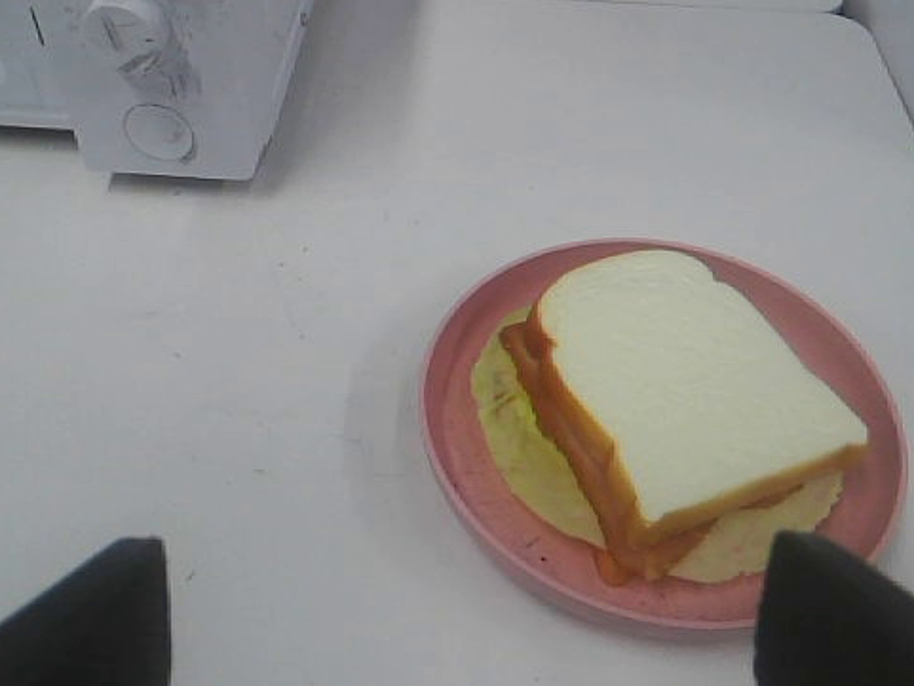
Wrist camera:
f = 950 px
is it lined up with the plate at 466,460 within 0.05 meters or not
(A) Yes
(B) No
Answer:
B
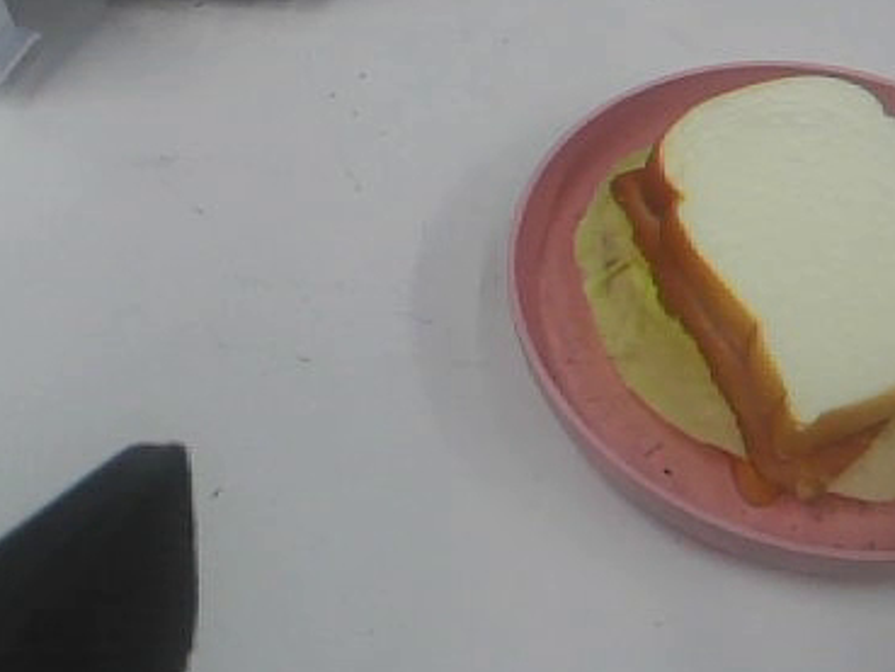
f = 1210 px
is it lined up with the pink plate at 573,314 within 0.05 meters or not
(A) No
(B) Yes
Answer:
A
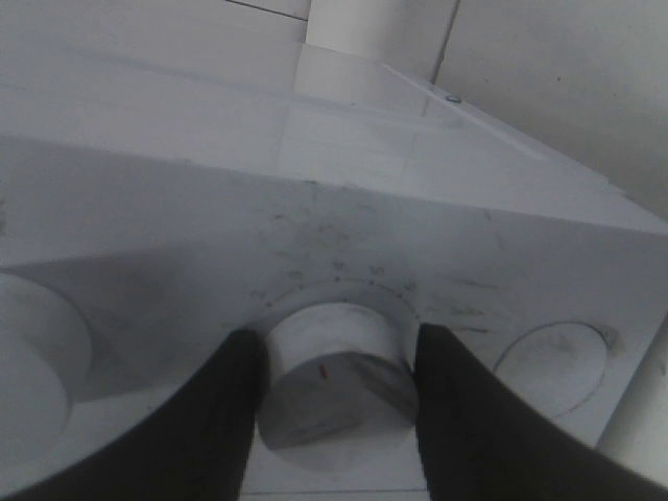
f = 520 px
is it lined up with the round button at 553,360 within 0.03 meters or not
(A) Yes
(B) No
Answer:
B
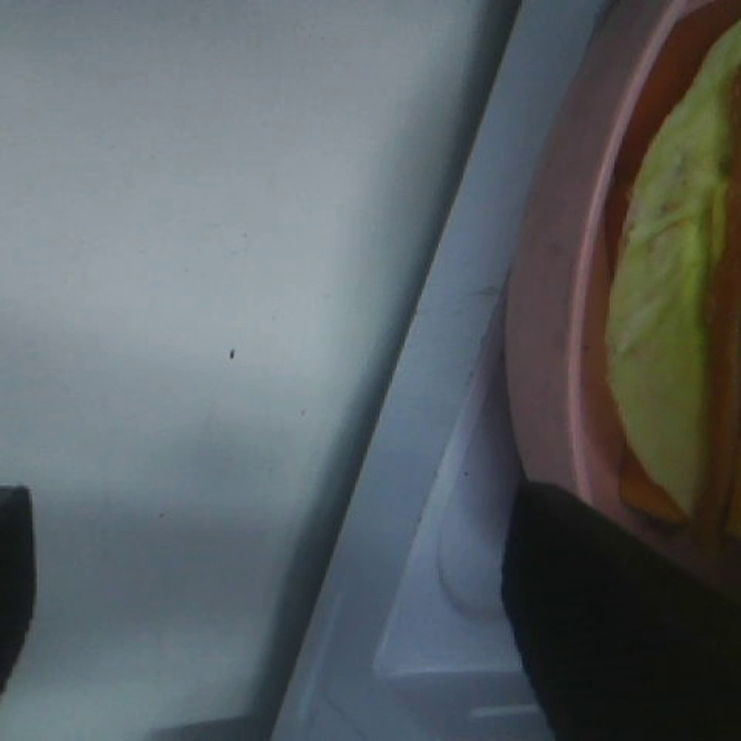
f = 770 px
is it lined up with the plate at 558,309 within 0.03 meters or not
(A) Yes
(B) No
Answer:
B
